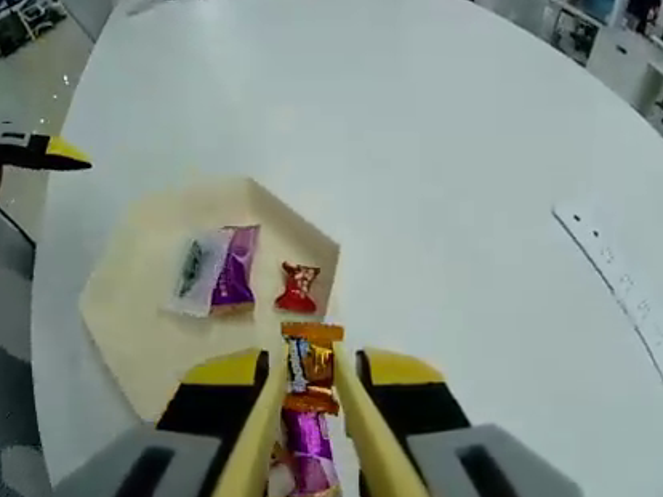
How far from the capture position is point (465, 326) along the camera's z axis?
0.266 metres

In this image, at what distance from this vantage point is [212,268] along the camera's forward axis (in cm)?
25.8

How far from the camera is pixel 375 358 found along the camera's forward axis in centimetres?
9.8

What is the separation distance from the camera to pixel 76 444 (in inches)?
7.19

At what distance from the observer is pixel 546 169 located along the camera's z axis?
15.01 inches

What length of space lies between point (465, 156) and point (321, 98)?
0.213 meters

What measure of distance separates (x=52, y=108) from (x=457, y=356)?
3.121m

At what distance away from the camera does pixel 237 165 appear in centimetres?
35.8

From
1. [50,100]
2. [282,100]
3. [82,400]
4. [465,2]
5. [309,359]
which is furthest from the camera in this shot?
[50,100]

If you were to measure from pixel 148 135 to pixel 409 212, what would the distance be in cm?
34.7

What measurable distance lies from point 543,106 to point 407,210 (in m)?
0.394

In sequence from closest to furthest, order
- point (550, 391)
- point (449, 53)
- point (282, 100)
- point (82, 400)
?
1. point (82, 400)
2. point (550, 391)
3. point (282, 100)
4. point (449, 53)

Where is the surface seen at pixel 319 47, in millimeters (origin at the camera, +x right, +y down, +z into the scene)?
(-19, -366, 539)

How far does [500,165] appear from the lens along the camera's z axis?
37.7cm

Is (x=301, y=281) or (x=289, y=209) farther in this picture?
(x=289, y=209)

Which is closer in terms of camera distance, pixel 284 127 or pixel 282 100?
pixel 284 127

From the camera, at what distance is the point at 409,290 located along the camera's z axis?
0.283 meters

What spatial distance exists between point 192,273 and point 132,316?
70mm

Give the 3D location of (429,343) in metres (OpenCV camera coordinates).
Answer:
(0.079, 0.078, 0.258)

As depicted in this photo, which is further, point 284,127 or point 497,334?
point 284,127

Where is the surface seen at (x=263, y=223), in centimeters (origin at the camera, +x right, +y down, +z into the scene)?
(-6.2, -2.2, 30.3)

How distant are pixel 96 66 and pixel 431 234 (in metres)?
0.738

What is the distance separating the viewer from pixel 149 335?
0.242 m
